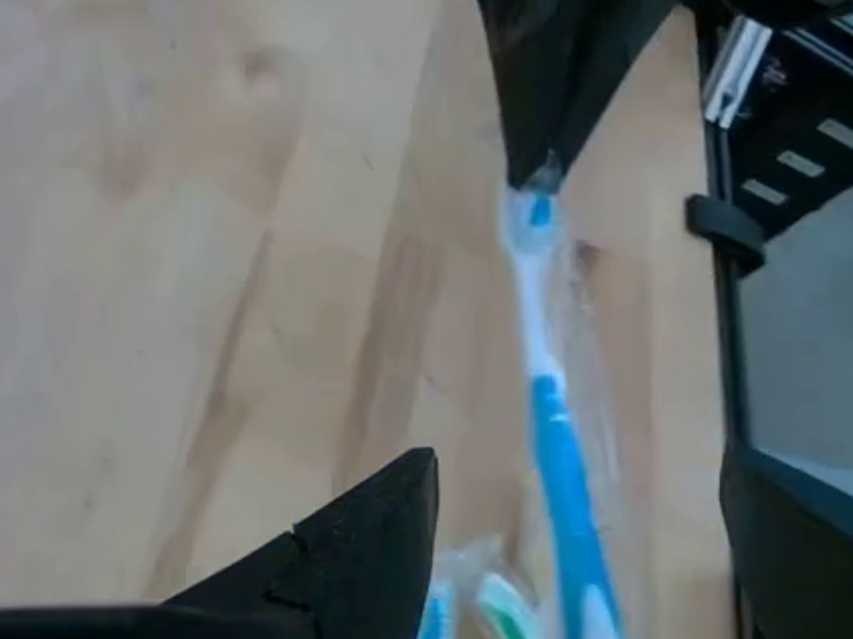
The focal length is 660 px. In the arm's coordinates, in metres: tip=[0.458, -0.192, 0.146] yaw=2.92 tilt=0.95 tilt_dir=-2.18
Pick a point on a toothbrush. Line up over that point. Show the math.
Toothbrush: pixel (564, 470)
Going straight down, the gripper lands at: (345, 592)
Gap right in the picture ≈ 0.014 m
Gap up in the picture ≈ 0.010 m
Picture right, in the arm's axes = (cos(yaw), sin(yaw)) = (cos(2.92), sin(2.92)) = (-0.976, 0.220)
Picture up, in the arm's axes = (-sin(yaw), cos(yaw)) = (-0.220, -0.976)
Move = gap right · picture right + gap up · picture up = 0.014 · (-0.976, 0.220) + 0.010 · (-0.220, -0.976) = (-0.016, -0.007) m
Goal = tip + move = (0.458, -0.192) + (-0.016, -0.007) = (0.442, -0.199) m
Length of the move = √((-0.016)² + (-0.007)²) = 0.017 m
Lined up before the move (within 0.02 m)? 0.017 < 0.02, so yes
